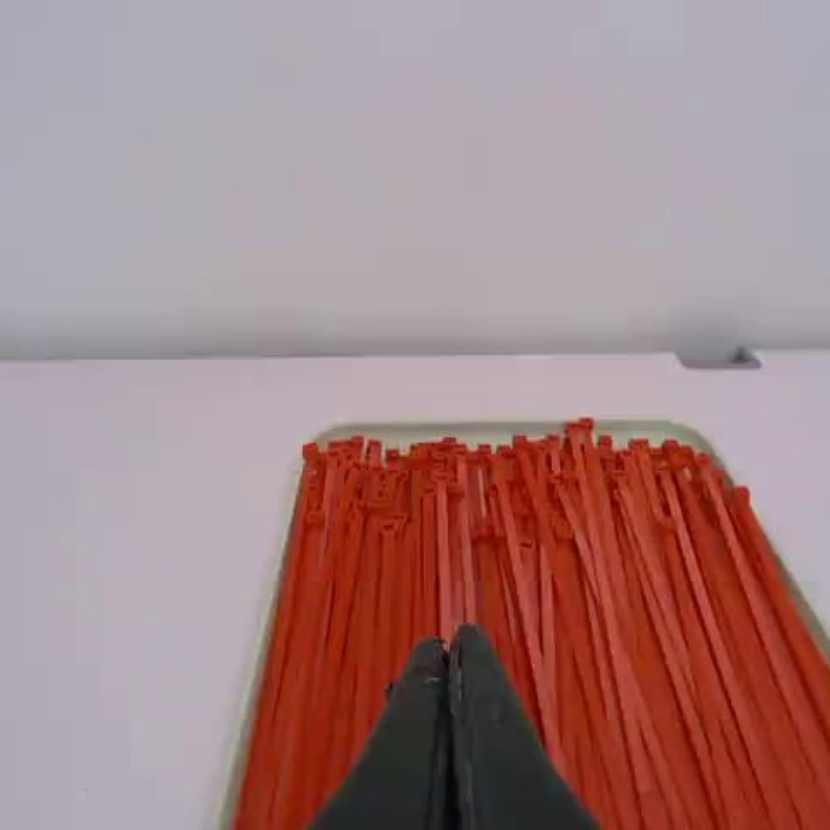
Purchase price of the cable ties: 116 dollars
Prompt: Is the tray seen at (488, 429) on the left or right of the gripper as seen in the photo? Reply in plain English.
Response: The tray seen at (488, 429) is positioned to the gripper's right.

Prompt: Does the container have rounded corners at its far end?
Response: Yes, it does.

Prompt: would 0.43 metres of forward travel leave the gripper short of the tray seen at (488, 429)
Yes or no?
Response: no

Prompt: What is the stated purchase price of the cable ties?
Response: 116 dollars

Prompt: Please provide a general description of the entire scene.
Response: A shallow, pale container filled with many long, thin plastic strips resembling cable ties rests on a white surface. Dark gripper fingers extend into view from the bottom edge, and a plain, pale wall-like surface fills the background.

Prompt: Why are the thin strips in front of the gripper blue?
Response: They are red, not blue.

